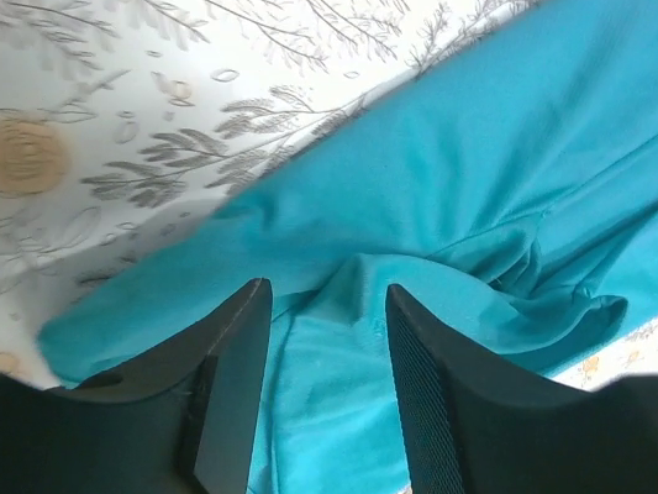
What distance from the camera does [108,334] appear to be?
0.170 metres

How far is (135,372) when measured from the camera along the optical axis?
7.9 centimetres

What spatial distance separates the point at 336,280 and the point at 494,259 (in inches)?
3.34

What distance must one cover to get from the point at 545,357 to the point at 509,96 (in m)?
0.140

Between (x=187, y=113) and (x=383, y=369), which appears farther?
(x=383, y=369)

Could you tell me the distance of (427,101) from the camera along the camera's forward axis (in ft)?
0.609

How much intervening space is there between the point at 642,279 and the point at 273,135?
253 mm

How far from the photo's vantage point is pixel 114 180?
171 mm

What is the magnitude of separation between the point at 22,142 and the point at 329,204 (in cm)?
10.8

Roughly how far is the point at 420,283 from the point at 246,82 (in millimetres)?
109

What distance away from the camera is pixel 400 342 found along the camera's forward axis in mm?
113

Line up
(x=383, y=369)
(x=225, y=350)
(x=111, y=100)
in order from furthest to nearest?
(x=383, y=369), (x=111, y=100), (x=225, y=350)

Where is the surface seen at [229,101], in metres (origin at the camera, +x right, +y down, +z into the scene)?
(-0.036, -0.052, 0.171)

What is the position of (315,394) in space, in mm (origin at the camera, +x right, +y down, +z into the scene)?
(-7, 74, 244)

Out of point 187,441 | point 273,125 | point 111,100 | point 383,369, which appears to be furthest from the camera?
point 383,369

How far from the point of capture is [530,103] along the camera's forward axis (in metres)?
0.199

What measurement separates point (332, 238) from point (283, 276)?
0.025 meters

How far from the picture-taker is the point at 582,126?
0.217 meters

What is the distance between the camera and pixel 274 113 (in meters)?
0.179

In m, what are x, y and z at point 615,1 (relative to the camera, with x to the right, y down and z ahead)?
(0.116, -0.099, 0.191)

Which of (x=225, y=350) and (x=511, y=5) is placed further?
(x=511, y=5)

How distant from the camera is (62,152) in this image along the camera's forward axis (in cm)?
16.1

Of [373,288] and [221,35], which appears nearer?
[221,35]
